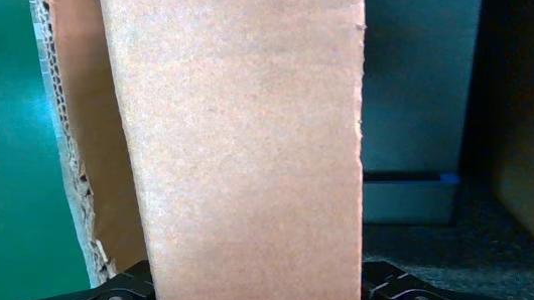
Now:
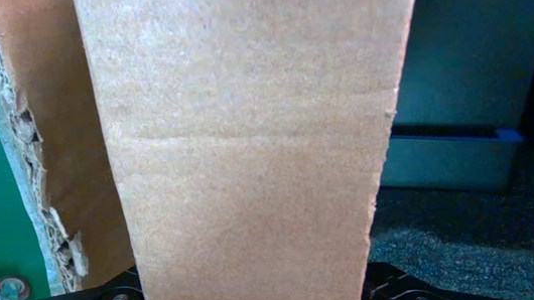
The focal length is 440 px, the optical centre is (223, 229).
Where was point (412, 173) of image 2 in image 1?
[374, 212]
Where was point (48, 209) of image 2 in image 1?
[95, 241]
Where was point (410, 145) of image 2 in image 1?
[373, 189]
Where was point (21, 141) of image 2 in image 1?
[79, 195]
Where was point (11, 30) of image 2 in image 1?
[78, 124]
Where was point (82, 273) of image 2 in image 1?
hidden
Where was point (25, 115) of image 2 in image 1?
[83, 177]
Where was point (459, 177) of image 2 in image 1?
[412, 213]
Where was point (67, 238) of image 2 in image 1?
[106, 262]
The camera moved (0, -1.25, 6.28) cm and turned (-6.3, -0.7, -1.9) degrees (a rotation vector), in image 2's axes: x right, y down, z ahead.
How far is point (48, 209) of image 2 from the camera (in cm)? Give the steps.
In image 1: (95, 241)
Lens distortion: small
With the camera's turn undone = (95, 241) rotated by (6.3, 0.7, 1.9) degrees = (101, 188)
Parallax in x = 101 − 48 = 53 px
Pixels from centre = 101 − 223 = -122 px
Depth = (focal length × move right − pixels from centre × move ahead) / parallax = (440 × 0 − (-122) × 6.28) / 53 = (0 − (-766.16)) / 53 = 766.16 / 53 = 14.5 cm
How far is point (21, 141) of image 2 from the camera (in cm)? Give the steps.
In image 1: (79, 195)
Lens distortion: small
With the camera's turn undone = (79, 195) rotated by (6.3, 0.7, 1.9) degrees = (85, 141)
Parallax in x = 85 − 21 = 64 px
Pixels from centre = 85 − 223 = -138 px
Depth = (focal length × move right − pixels from centre × move ahead) / parallax = (440 × 0 − (-138) × 6.28) / 64 = (0 − (-866.64)) / 64 = 866.64 / 64 = 13.5 cm
